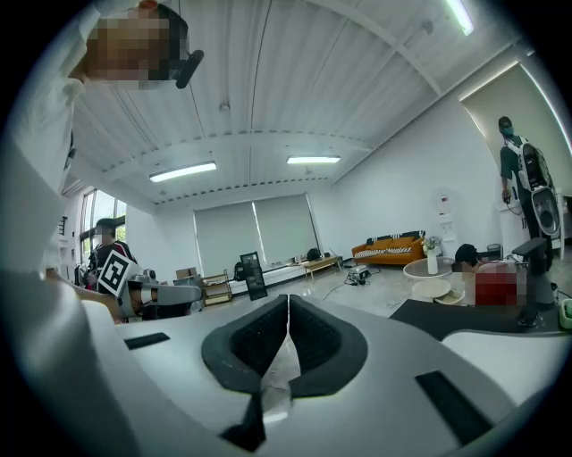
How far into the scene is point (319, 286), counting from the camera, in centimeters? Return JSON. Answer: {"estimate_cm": 285.6}
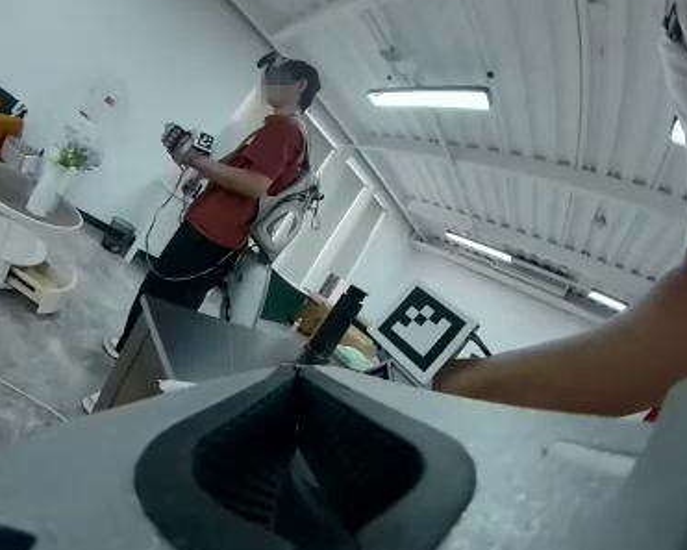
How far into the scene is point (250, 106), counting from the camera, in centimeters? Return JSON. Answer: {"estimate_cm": 270.9}
